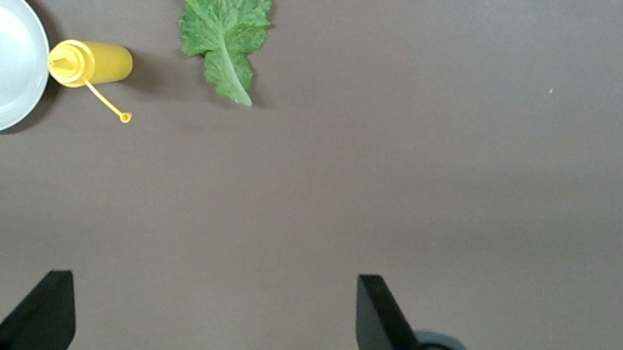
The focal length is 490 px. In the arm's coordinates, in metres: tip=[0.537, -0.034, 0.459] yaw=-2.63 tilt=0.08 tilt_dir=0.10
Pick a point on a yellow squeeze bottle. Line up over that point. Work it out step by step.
Yellow squeeze bottle: at (78, 63)
Spot straight below the gripper: (265, 124)
Gap right in the image ≈ -0.178 m
Gap up in the image ≈ 0.081 m
Image right, in the arm's axes = (cos(yaw), sin(yaw)) = (cos(-2.63), sin(-2.63)) = (-0.872, -0.490)
Image up, in the arm's axes = (-sin(yaw), cos(yaw)) = (0.490, -0.872)
Move = gap right × image right + gap up × image up = -0.178 × (-0.872, -0.490) + 0.081 × (0.490, -0.872) = (0.195, 0.017) m
New position = tip + move = (0.537, -0.034) + (0.195, 0.017) = (0.732, -0.017) m
Distance to move = √(0.195² + 0.017²) = 0.196 m
Already lined up (within 0.02 m)? 0.196 ≥ 0.02, so no
